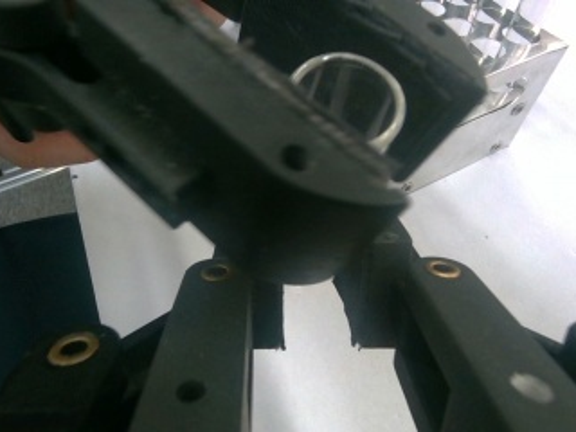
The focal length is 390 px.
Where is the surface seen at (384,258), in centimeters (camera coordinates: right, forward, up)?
(2.2, 8.8, -0.9)

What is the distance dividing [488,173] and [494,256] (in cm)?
6.0

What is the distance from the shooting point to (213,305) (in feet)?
0.25

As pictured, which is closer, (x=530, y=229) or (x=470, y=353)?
(x=470, y=353)

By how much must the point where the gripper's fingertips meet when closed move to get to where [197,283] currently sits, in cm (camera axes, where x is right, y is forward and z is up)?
(-2.6, -2.9, -0.8)

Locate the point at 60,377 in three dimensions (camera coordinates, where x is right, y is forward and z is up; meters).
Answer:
(-0.037, 0.063, -0.027)

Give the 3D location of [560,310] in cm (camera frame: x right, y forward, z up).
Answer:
(13.6, 19.7, -4.7)

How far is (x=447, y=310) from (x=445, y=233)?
165mm

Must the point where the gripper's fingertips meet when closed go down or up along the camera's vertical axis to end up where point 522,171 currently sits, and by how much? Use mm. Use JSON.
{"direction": "up", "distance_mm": 34}

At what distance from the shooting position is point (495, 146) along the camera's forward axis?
0.25 meters

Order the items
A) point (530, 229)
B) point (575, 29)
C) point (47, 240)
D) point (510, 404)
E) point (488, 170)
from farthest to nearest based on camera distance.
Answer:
point (575, 29) > point (47, 240) > point (488, 170) > point (530, 229) > point (510, 404)

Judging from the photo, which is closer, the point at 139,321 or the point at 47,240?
the point at 139,321

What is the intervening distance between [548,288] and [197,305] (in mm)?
199

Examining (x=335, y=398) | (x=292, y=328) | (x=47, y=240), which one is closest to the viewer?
(x=335, y=398)

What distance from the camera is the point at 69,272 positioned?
269 millimetres

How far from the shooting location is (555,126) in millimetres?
270

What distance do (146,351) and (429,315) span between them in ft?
0.19

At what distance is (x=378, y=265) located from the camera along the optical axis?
8.9 cm

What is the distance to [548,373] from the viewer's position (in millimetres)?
58

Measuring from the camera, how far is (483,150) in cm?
24.8

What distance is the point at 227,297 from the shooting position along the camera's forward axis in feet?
0.26

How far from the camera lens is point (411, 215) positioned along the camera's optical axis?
0.23 metres

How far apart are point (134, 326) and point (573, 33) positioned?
40.4 cm

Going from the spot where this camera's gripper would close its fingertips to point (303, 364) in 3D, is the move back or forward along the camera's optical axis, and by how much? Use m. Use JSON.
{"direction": "forward", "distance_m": 0.075}

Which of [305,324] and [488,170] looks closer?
[305,324]

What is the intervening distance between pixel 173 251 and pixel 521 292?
190mm

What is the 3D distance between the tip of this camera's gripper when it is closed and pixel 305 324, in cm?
9.9
